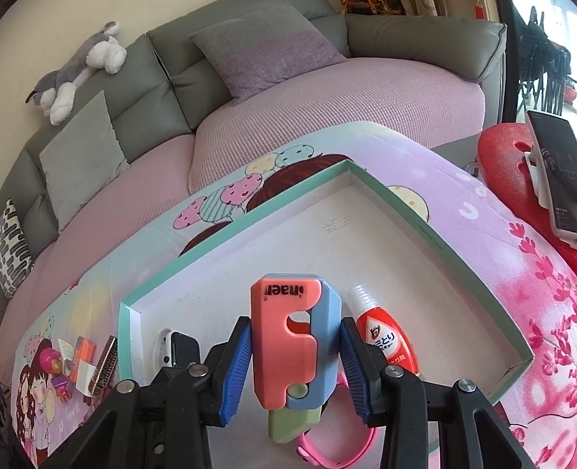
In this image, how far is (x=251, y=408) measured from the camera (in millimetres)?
148

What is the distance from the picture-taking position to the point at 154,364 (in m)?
0.18

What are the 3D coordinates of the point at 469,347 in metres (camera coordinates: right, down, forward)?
(0.120, 0.072, 0.122)

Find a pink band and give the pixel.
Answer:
[330, 447]

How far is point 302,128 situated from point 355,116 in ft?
0.36

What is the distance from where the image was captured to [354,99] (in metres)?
0.45

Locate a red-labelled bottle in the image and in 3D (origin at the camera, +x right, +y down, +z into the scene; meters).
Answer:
(387, 333), at (0.059, 0.058, 0.134)

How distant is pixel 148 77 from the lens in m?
0.75

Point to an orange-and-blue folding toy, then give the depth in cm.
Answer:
(289, 345), 10.1 cm

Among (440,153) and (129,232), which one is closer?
(129,232)

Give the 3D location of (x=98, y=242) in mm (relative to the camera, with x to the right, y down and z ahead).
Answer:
(-433, 8, 453)

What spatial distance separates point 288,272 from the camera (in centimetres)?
21.2

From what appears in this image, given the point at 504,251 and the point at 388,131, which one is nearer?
the point at 504,251

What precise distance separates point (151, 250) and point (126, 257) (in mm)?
68

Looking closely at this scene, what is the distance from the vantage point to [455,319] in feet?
0.45

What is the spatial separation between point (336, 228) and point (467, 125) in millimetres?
590

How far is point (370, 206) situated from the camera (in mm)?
226

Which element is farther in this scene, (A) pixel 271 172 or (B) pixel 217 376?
(A) pixel 271 172

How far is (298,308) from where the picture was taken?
103 millimetres

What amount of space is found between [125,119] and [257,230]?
2.942 ft
